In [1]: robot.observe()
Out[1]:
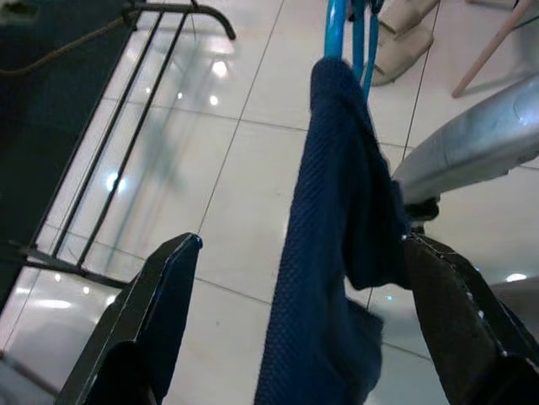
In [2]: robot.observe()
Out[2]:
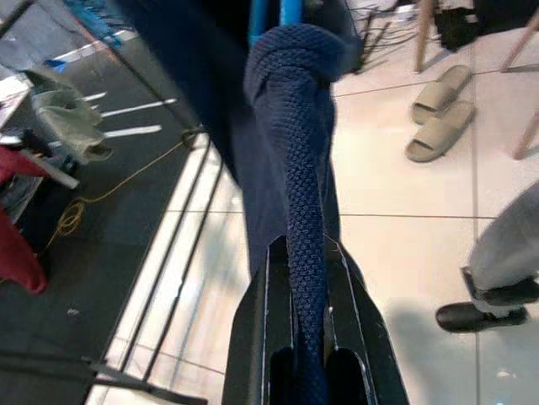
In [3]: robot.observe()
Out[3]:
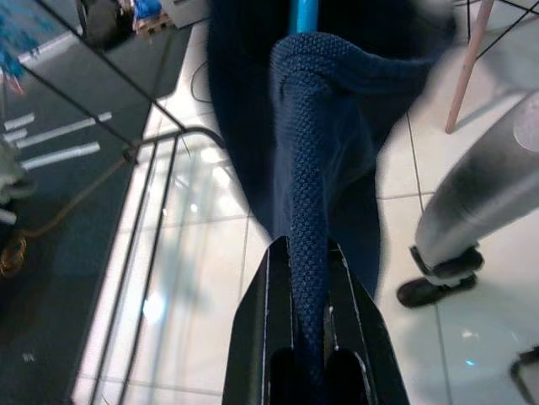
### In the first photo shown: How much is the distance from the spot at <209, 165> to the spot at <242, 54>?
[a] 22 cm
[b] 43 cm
[b] 43 cm

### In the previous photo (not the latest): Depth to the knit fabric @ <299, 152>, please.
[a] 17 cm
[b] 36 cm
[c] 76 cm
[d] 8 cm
[d] 8 cm

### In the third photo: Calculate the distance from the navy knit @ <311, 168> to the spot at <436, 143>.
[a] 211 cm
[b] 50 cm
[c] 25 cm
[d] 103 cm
[d] 103 cm

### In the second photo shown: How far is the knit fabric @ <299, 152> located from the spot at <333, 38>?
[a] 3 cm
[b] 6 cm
[a] 3 cm

